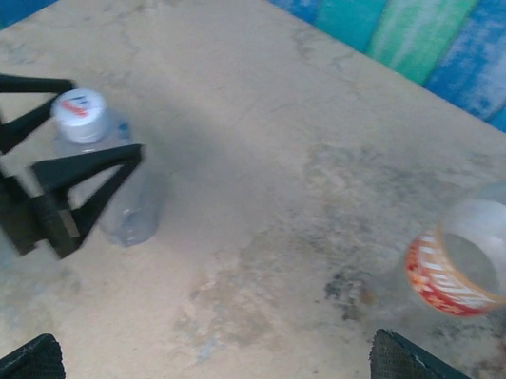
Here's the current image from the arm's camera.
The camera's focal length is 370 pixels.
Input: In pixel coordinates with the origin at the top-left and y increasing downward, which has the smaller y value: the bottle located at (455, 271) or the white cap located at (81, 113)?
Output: The white cap.
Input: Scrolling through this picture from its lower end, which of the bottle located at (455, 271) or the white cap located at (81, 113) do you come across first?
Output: The bottle.
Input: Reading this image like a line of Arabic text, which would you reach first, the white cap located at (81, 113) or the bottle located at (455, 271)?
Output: The bottle.
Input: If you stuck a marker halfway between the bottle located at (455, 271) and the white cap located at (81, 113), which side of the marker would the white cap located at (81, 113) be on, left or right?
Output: Left.
